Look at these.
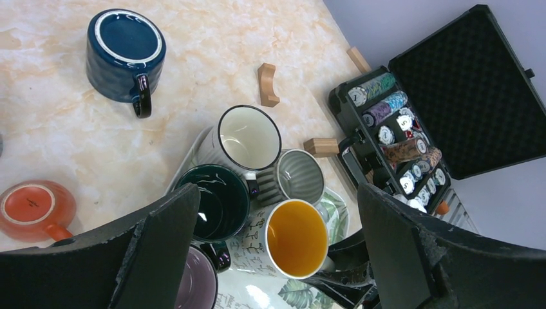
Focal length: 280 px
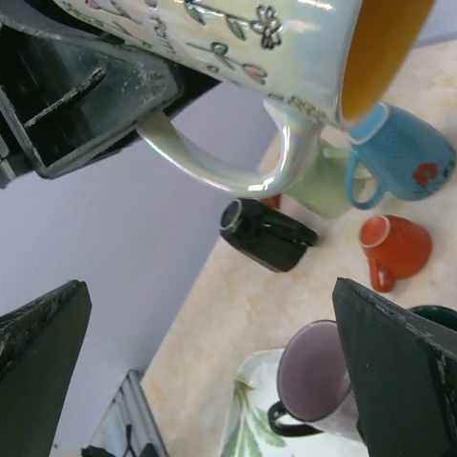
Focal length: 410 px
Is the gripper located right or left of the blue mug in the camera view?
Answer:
left
